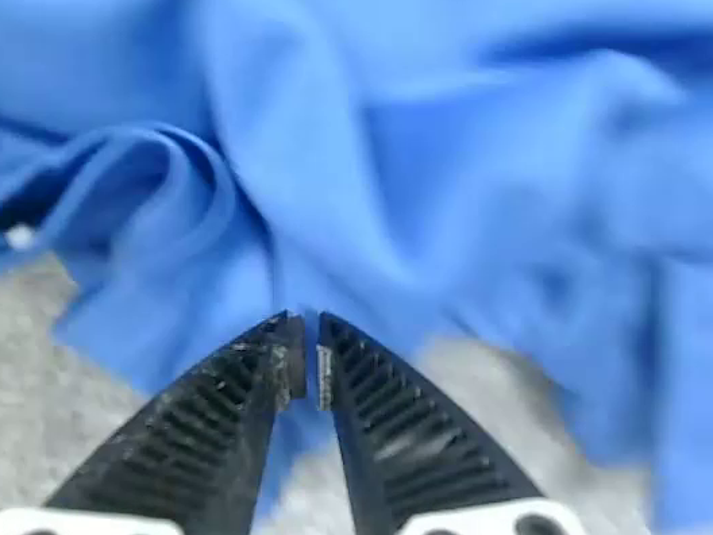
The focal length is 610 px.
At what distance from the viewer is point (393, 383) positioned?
0.359 ft

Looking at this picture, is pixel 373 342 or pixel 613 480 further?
pixel 613 480

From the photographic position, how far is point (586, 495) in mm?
191

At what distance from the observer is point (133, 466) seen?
0.09 metres

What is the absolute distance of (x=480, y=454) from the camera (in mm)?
92

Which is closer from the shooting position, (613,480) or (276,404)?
(276,404)

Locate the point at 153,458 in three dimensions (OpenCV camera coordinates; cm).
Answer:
(-3.0, 2.8, 9.0)

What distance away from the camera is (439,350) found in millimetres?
164

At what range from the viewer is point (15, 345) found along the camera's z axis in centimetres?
15.5

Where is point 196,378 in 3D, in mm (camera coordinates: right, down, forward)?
(-28, 20, 108)

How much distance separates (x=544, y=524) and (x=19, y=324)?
0.13 metres

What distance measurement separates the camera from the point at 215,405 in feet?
0.34

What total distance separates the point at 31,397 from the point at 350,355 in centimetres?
9.8

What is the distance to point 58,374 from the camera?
0.524ft

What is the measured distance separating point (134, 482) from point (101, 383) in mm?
84

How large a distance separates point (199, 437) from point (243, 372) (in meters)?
0.02

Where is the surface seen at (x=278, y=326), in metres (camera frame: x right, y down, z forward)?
(-0.016, 0.012, 0.127)

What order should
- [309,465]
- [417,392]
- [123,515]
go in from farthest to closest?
[309,465] > [417,392] > [123,515]

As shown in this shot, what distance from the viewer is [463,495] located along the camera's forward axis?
0.09 metres

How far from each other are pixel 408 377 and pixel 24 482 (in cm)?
12.9

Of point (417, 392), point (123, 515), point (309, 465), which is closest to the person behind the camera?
point (123, 515)

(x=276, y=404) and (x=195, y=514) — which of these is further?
(x=276, y=404)

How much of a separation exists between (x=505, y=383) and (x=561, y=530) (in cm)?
9.5
